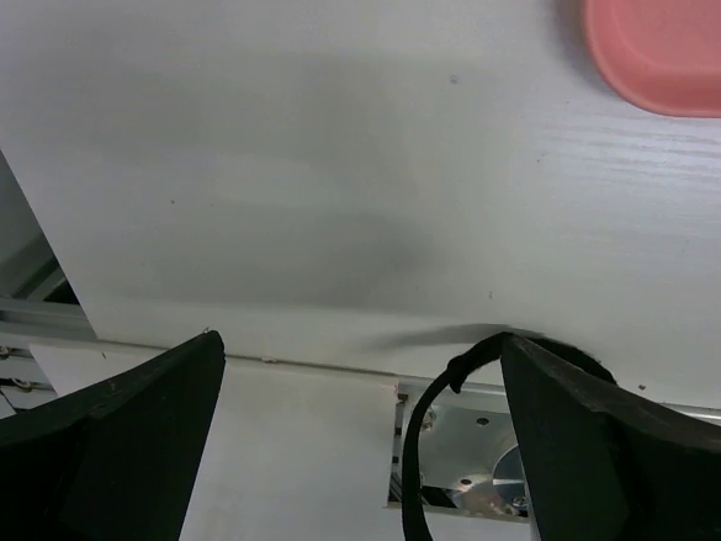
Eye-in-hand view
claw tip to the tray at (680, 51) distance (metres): 0.12
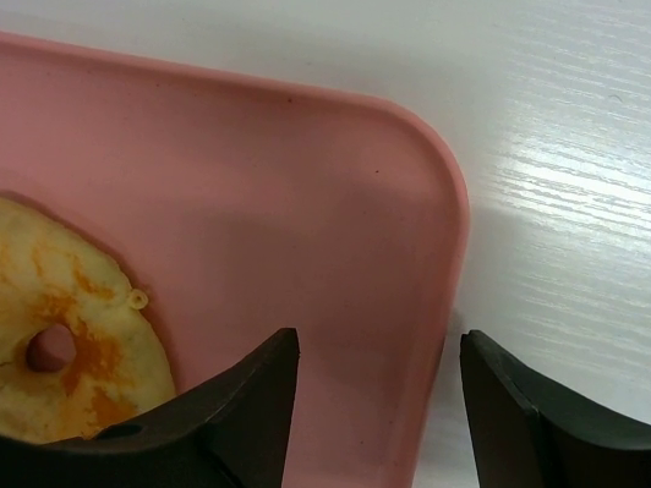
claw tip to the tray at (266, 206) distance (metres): 0.06
